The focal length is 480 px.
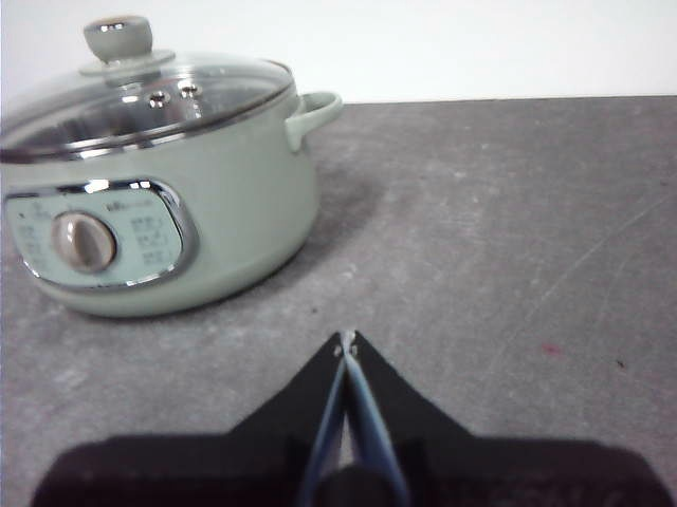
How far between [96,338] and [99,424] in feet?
0.283

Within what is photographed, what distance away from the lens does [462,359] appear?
0.292m

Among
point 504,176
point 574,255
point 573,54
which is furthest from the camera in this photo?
point 573,54

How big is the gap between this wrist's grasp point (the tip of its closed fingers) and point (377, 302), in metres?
0.216

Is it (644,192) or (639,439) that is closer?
(639,439)

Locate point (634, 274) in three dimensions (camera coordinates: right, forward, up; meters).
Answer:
(0.204, 0.341, -0.016)

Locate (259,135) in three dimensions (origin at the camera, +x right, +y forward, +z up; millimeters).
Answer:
(-59, 323, 79)

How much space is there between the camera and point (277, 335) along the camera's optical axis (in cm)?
33.1

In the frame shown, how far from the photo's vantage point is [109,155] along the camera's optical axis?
0.916 feet

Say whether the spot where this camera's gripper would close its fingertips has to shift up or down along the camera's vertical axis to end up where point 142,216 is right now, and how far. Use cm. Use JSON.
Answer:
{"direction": "up", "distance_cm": 4.8}

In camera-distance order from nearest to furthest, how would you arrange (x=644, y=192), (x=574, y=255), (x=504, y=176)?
(x=574, y=255) → (x=644, y=192) → (x=504, y=176)

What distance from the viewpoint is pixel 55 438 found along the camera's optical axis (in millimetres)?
277

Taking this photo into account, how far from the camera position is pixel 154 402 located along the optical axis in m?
0.292

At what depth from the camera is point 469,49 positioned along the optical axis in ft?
2.317

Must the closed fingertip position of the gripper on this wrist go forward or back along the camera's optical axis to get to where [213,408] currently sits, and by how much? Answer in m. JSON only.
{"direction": "forward", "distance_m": 0.149}

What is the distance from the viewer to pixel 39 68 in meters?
0.972

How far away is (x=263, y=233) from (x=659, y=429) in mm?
261

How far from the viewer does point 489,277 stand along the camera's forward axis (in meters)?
0.358

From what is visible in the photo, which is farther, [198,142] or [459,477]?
[198,142]

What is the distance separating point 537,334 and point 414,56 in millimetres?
561

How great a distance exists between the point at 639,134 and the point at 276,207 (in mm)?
443

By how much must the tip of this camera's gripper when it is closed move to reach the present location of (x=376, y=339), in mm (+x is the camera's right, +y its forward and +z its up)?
(19, 182, -32)

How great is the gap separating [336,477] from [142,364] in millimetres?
273

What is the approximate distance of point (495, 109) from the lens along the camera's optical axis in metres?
0.683

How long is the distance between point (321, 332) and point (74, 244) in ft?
0.531

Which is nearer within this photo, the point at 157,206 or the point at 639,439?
the point at 639,439

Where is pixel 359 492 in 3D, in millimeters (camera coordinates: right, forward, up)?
(2, 83, -42)
